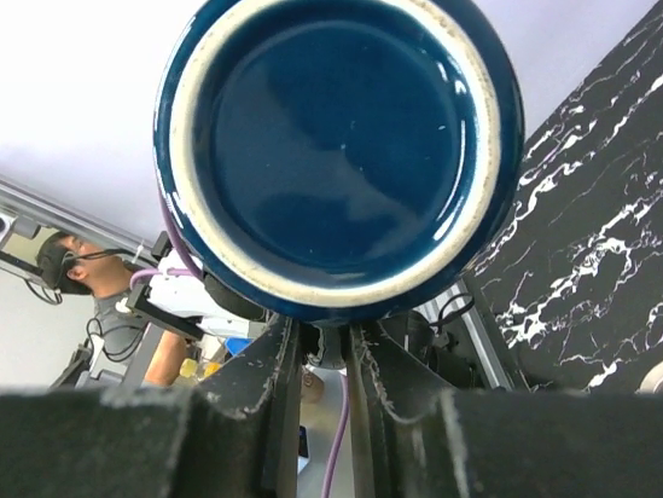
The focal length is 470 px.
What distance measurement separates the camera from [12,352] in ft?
6.973

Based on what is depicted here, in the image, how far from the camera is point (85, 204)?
730mm

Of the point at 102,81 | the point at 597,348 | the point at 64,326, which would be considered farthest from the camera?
the point at 64,326

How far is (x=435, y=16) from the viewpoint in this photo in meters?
0.096

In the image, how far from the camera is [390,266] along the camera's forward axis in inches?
4.23

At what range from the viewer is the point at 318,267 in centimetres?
11.2

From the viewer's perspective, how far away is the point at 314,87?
107mm

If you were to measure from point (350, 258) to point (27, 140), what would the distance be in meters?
0.725

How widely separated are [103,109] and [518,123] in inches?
26.39

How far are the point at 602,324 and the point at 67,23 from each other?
695 mm

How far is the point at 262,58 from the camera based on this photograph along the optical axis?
4.14 inches

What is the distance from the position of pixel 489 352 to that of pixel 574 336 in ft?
0.342

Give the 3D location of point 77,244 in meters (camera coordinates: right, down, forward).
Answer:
(-0.414, -0.007, 0.766)

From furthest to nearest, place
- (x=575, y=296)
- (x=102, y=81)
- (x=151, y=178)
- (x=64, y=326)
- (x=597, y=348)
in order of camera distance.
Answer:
(x=64, y=326) → (x=151, y=178) → (x=102, y=81) → (x=575, y=296) → (x=597, y=348)

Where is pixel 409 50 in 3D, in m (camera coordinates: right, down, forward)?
(0.017, -0.044, 0.104)

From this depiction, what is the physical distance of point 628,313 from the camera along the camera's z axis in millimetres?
419

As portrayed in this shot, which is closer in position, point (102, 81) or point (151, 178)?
point (102, 81)

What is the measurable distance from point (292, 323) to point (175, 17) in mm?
589

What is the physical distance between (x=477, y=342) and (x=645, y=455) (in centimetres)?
55.6

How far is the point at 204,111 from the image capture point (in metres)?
0.105

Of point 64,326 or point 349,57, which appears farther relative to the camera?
point 64,326

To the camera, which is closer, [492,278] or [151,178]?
[492,278]

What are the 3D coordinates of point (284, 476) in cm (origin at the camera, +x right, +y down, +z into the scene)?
(-0.7, 3.3, 6.9)
